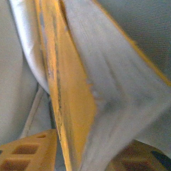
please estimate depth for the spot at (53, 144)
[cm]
7.7 centimeters

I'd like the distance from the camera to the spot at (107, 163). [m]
0.060 meters

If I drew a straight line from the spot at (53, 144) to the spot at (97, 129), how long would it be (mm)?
31 millimeters

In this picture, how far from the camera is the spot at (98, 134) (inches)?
2.4 inches

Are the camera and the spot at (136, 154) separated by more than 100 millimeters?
no

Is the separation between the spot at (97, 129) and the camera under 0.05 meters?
no

